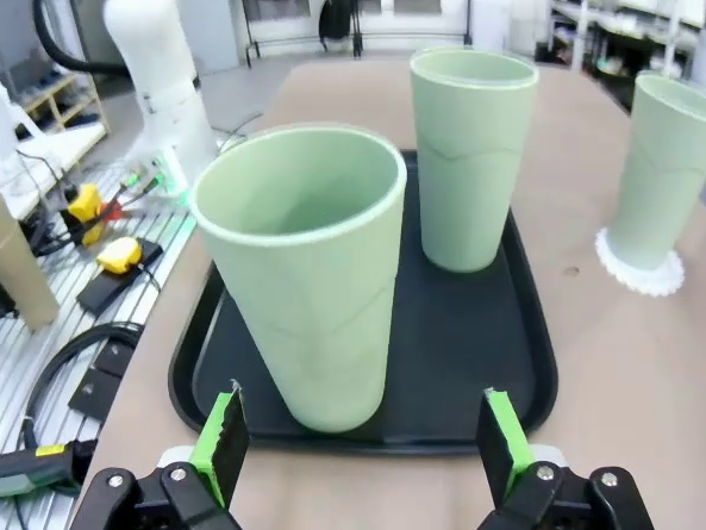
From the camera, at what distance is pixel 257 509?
0.714 feet

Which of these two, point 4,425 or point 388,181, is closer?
point 388,181

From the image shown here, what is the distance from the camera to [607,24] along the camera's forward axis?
6.613 ft

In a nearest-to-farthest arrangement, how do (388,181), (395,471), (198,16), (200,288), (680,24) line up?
(388,181) < (395,471) < (200,288) < (680,24) < (198,16)

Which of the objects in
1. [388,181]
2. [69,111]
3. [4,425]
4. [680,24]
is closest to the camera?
[388,181]

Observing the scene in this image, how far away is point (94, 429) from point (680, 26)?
11.511 feet

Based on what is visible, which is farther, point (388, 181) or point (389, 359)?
point (389, 359)

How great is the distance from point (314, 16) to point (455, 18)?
49.05 inches

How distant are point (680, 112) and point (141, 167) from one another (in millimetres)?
765

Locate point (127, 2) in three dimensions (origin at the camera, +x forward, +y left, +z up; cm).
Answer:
(45.8, 31.0, 36.6)

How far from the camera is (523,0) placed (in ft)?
10.172

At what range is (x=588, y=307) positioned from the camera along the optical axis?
307 mm

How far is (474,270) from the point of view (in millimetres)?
341

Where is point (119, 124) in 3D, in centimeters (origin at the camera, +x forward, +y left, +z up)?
(302.9, 190.1, 116.3)

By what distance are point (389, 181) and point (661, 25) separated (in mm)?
3046

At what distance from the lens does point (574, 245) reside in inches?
14.20

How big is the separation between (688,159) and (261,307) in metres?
0.308

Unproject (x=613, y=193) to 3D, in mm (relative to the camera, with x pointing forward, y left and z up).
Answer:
(417, -292, 82)

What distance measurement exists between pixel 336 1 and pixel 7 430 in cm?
369.4

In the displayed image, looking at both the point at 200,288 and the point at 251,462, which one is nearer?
the point at 251,462

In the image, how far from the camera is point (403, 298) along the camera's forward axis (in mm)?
326

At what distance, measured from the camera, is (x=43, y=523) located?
31.6 centimetres

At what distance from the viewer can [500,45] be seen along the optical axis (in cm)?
341.0
